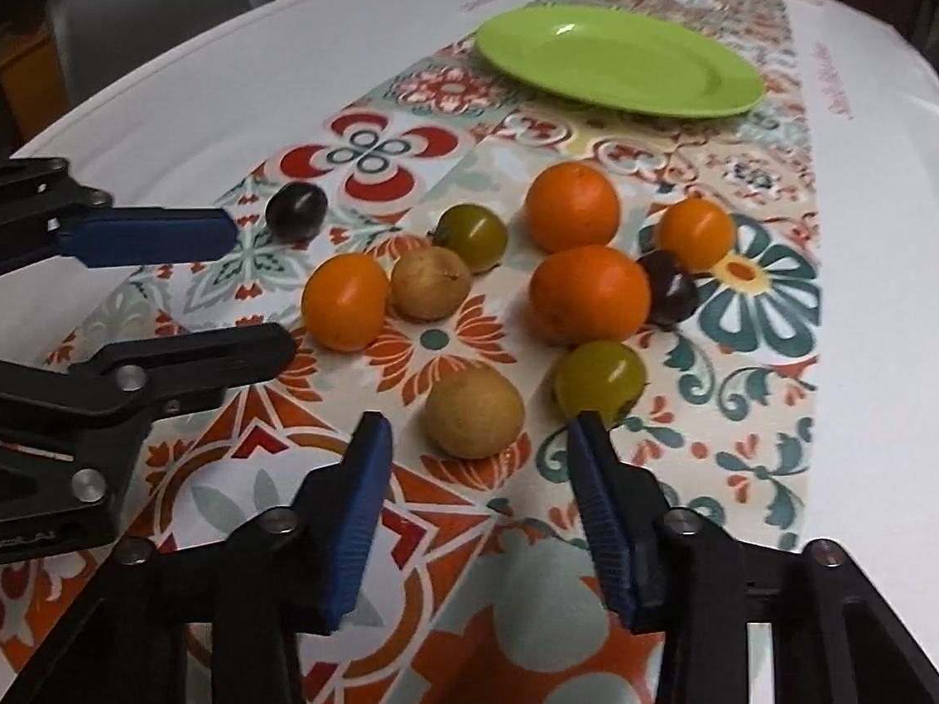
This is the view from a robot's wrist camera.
Q1. Which direction, left or right, must x grow across the image so that the round brown fruit @ (474, 412) gets a smaller x than the dark fruit @ (295, 214)?
A1. left

Q2. Sorting items by how far they are from the camera, closest first, does the round brown fruit @ (474, 412) come after the dark fruit @ (295, 214)?
A2. no

Q3. If y grows downward from the top of the photo, does the round brown fruit @ (474, 412) have a bigger y than the dark fruit @ (295, 214)?
A3. yes

Q4. Which wording, closer to or farther from, turns 'the dark fruit @ (295, 214) is ___ the lens than the round brown fruit @ (474, 412)' into an incorrect statement?
A4. closer to

Q5. If the arms must not cross, with one working from the image's left and the other from its right, which object goes to the right arm, the dark fruit @ (295, 214) or the round brown fruit @ (474, 412)?
A5. the round brown fruit

